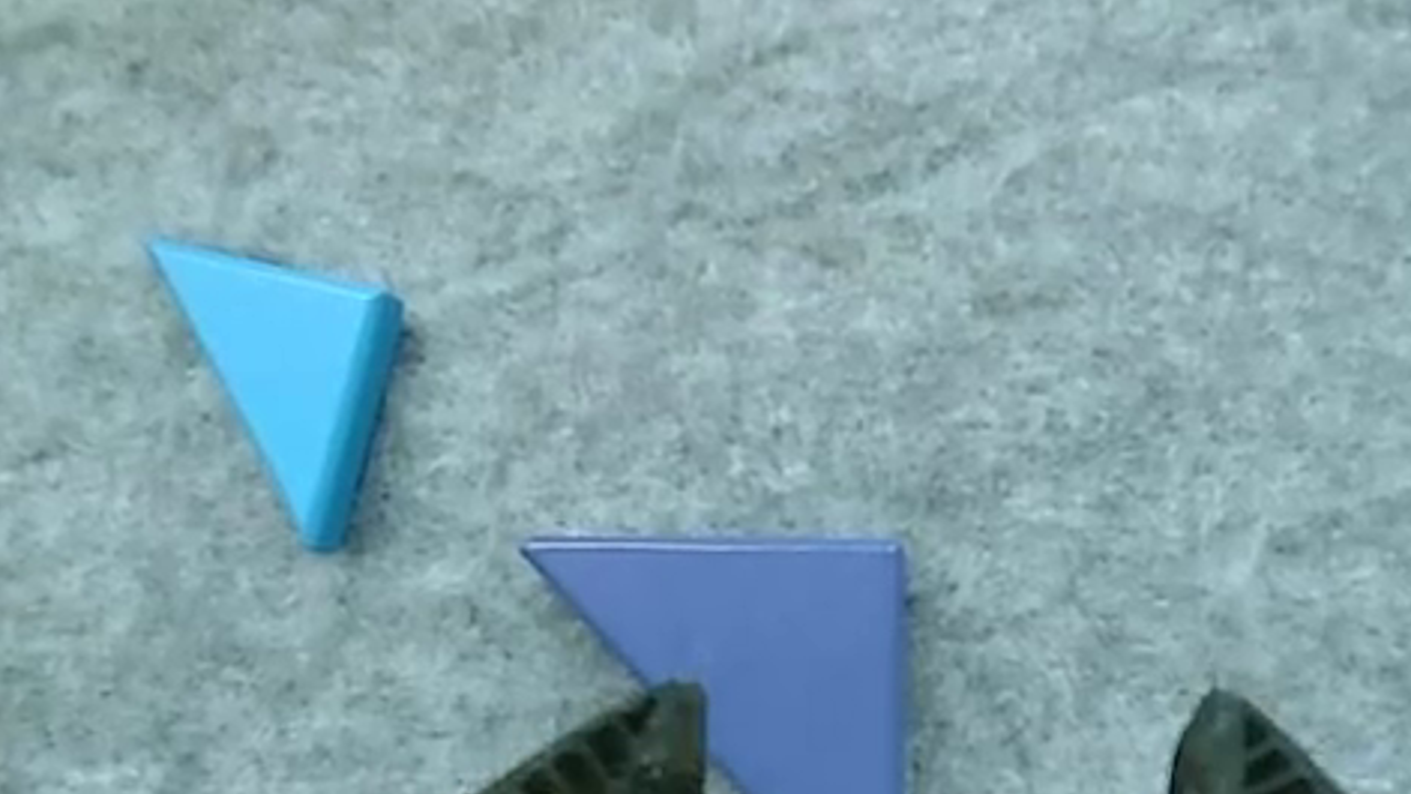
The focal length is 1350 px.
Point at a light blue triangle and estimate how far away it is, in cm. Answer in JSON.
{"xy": [292, 367], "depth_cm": 17.2}
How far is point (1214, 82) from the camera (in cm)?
17.3
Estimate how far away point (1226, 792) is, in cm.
11.3
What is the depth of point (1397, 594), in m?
0.162
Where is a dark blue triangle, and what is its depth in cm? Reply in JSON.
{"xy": [777, 660], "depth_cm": 16.0}
